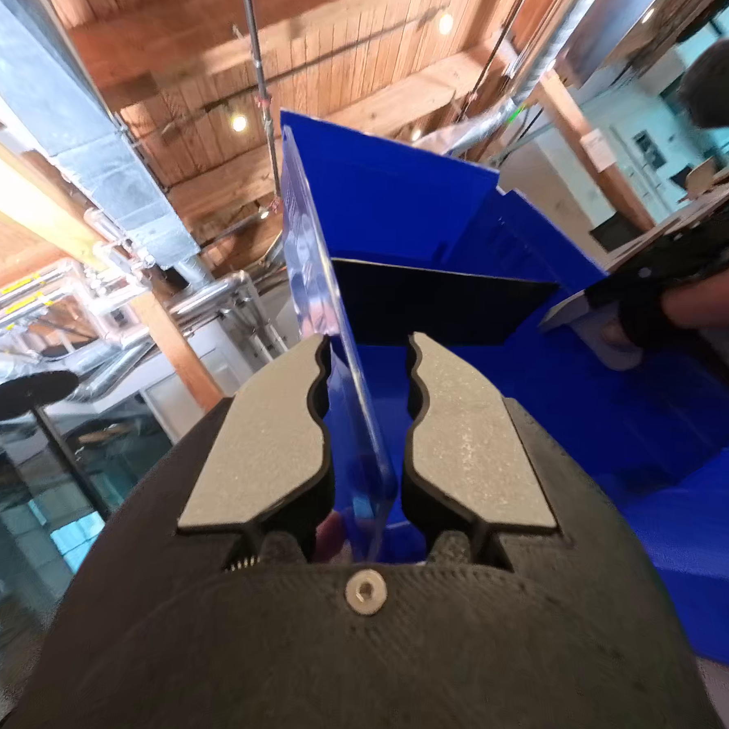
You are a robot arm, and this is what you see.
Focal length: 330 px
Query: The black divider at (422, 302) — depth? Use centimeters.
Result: Approximately 23 cm
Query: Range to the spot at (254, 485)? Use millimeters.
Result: Approximately 69 mm
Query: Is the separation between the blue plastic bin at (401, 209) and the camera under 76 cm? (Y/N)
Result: Y
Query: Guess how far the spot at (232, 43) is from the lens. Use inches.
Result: Approximately 75 in
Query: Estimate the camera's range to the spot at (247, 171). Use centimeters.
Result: Approximately 310 cm
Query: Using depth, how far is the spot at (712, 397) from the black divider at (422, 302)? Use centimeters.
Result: Approximately 17 cm
